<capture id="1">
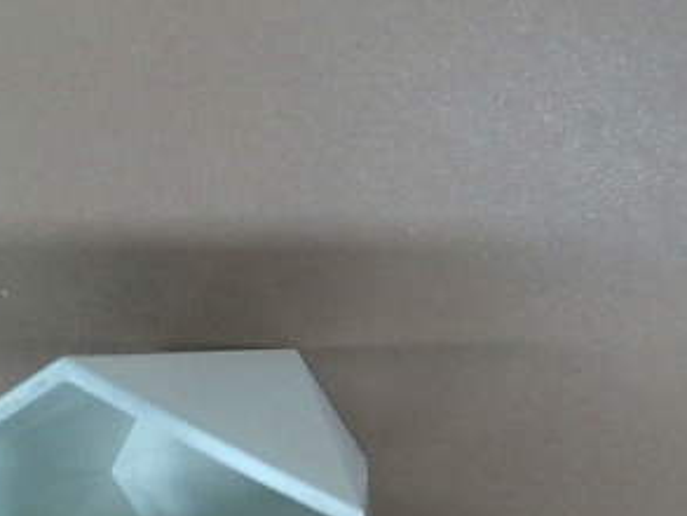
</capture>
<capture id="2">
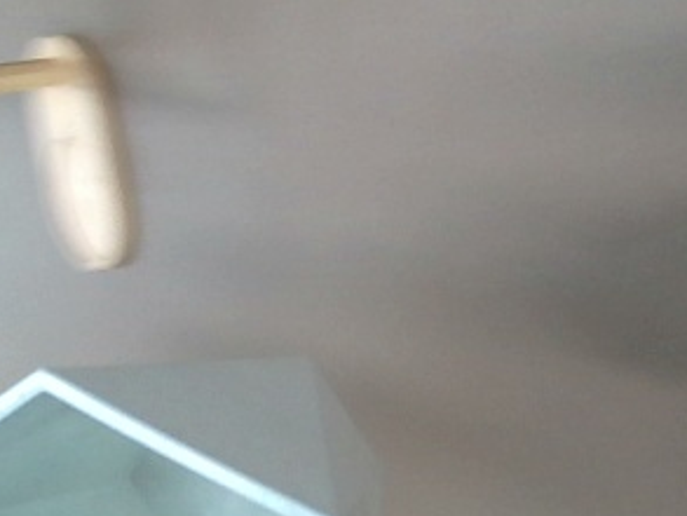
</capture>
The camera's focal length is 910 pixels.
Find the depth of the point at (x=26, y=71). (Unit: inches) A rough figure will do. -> 33 inches.
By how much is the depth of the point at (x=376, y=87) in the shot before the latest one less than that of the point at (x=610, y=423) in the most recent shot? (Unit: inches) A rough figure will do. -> 9 inches.
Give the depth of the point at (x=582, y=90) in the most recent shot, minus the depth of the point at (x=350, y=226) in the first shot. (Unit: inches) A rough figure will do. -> 7 inches.
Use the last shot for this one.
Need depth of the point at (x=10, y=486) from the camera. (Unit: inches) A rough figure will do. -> 7 inches.
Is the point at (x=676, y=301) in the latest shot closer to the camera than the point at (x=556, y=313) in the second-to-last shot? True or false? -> False.
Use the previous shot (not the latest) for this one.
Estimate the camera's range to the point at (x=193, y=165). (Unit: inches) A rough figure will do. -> 9 inches.
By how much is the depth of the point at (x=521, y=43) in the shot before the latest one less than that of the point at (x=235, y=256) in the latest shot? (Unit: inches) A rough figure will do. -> 20 inches.
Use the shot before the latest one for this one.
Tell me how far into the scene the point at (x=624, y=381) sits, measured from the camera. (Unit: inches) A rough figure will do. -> 8 inches.
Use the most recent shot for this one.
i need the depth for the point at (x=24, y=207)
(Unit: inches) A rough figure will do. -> 42 inches.
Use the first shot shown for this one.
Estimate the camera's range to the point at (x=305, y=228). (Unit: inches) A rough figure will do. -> 9 inches.
